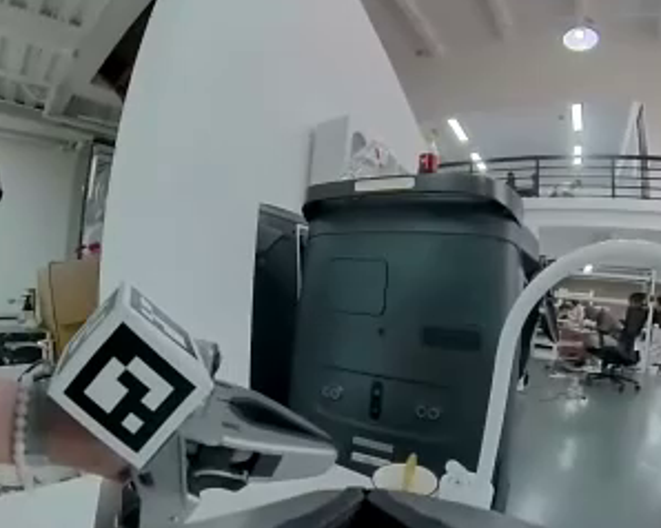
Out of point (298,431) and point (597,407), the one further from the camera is point (597,407).
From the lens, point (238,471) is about 19 centimeters away.
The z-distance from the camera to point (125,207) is 59 centimeters.
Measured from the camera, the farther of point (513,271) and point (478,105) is point (478,105).
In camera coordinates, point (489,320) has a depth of 60 centimeters.
